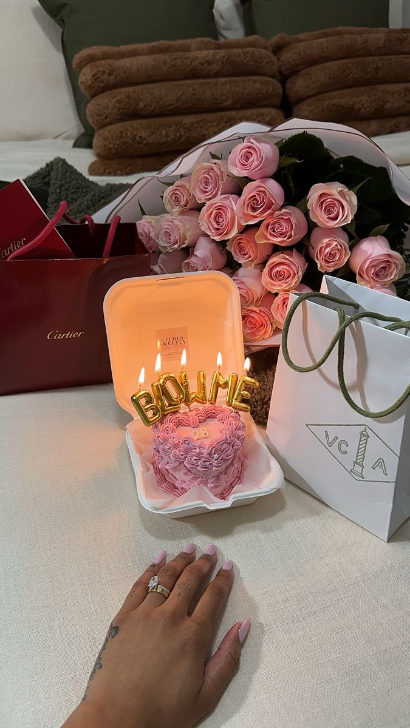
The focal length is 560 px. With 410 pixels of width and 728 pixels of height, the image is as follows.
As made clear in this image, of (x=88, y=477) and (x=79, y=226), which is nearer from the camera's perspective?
(x=88, y=477)

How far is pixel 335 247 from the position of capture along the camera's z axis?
0.88 meters

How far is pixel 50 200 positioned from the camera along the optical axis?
1.47m

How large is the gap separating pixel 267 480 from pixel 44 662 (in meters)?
0.37

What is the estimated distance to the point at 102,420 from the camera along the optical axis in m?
1.03

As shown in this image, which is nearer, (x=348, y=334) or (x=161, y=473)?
(x=348, y=334)

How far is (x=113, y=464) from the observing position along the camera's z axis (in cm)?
93

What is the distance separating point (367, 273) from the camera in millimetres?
900

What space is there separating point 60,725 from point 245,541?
319 millimetres

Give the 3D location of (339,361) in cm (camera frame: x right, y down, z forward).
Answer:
(17, 0, 71)

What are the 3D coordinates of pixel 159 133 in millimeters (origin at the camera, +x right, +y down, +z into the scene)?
(-143, -725, 1771)

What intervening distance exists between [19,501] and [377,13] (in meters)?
2.32

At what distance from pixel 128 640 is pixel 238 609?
0.15 m

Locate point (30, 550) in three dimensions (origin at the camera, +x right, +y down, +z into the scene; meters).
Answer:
(-0.24, 0.25, 0.77)

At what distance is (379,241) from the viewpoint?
0.90m

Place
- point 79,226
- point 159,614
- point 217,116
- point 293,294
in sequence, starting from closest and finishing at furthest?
point 159,614
point 293,294
point 79,226
point 217,116

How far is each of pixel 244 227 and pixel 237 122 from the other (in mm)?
1068

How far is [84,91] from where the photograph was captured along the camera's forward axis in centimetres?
179

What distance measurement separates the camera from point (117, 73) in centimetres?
173

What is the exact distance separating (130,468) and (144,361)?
0.18 metres

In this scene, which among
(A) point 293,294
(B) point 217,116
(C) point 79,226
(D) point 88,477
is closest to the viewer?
(A) point 293,294

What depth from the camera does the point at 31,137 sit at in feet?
6.87

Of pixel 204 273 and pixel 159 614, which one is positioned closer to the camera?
pixel 159 614
